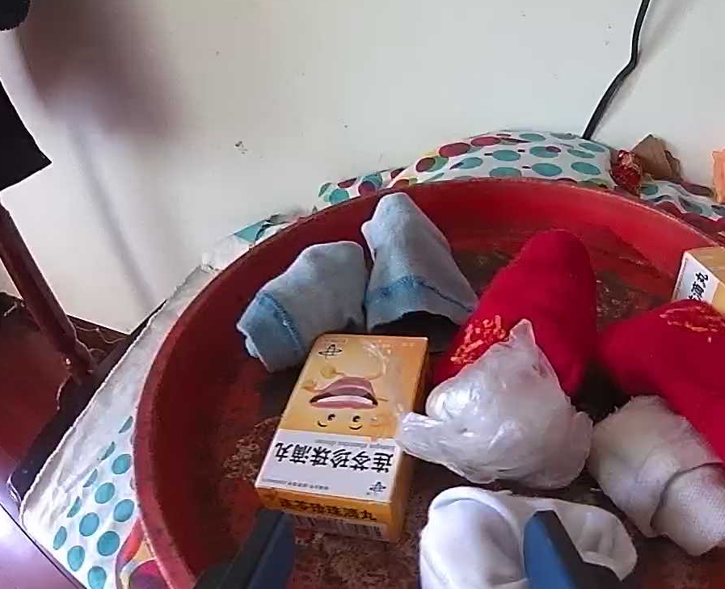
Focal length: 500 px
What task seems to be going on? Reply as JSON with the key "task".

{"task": "picking up or sorting items in a round red tray"}

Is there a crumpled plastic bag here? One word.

Yes

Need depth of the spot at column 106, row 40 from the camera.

65.7 cm.

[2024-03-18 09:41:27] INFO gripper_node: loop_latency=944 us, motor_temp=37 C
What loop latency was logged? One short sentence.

The logged loop latency was 944 us.

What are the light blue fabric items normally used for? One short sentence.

They look like socks, which are worn on the feet to keep them warm and comfortable.

